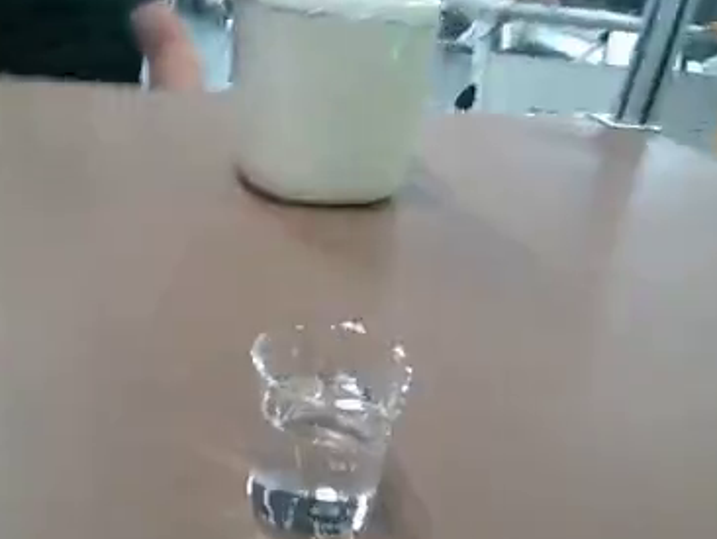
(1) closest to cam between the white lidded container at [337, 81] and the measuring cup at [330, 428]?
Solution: the measuring cup
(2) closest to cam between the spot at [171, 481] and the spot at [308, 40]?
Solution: the spot at [171, 481]
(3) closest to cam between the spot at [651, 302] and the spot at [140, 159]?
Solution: the spot at [651, 302]
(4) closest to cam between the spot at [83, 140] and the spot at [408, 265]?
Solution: the spot at [408, 265]
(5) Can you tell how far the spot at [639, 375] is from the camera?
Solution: 38 cm.
